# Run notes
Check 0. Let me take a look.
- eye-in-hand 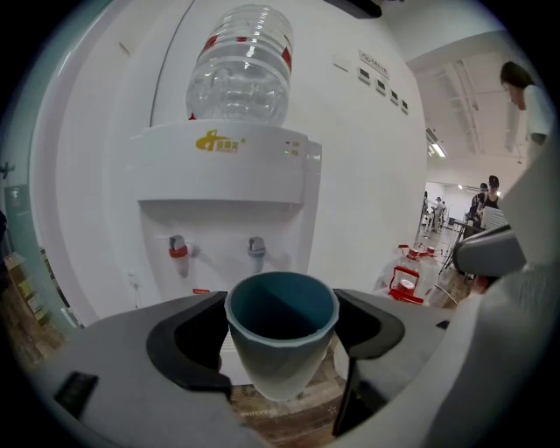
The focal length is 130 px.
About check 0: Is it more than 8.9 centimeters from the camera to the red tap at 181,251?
yes

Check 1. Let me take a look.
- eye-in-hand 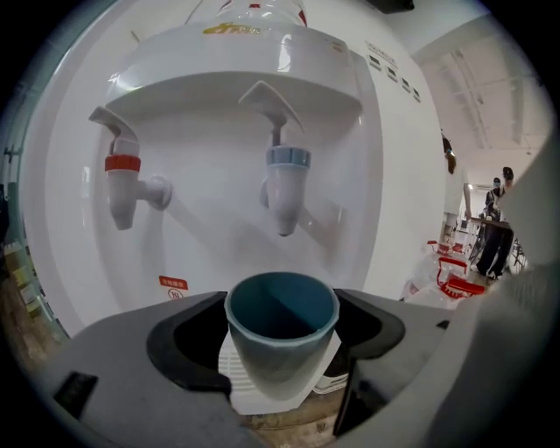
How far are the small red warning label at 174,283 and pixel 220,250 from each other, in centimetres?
approximately 7.6 centimeters

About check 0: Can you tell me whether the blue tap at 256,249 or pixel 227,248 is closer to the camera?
the blue tap at 256,249

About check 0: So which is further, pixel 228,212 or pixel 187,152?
pixel 228,212

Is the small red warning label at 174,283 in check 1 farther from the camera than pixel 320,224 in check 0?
no

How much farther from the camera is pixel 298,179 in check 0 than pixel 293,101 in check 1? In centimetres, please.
9.2 centimeters

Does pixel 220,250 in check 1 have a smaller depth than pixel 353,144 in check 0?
yes

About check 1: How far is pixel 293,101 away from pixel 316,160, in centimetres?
approximately 5.8 centimeters

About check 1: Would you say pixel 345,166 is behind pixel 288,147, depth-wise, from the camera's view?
yes

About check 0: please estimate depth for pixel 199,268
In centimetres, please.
approximately 21.5 centimeters

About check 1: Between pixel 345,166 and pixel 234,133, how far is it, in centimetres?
approximately 10.6 centimeters

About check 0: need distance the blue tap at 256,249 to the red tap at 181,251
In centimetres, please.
approximately 10.4 centimeters

